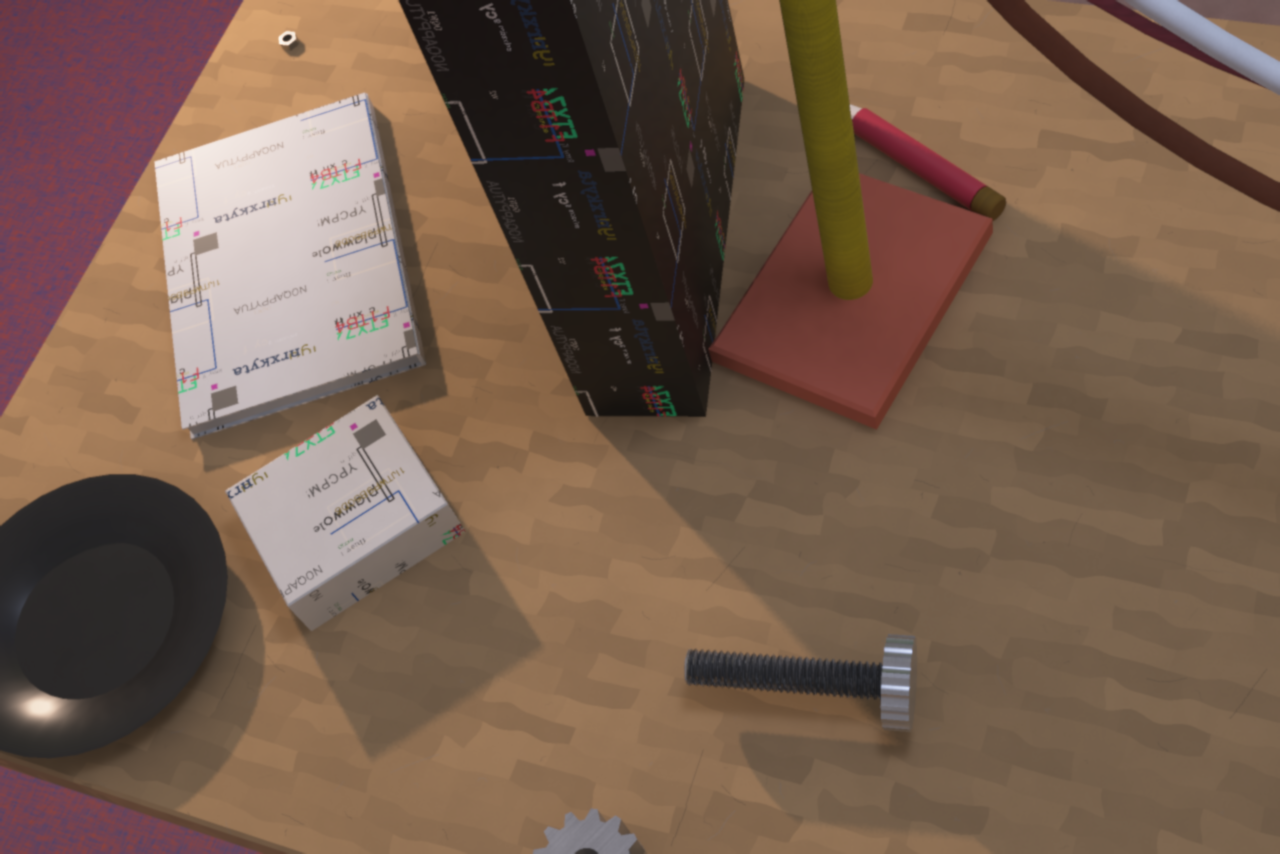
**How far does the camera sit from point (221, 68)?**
94.1 centimetres.

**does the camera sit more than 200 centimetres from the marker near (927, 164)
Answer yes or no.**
no

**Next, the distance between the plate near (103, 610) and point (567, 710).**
Just about 23.5 centimetres.

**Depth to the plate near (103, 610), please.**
About 76.8 centimetres.

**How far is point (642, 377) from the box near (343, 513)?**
roughly 14.9 centimetres

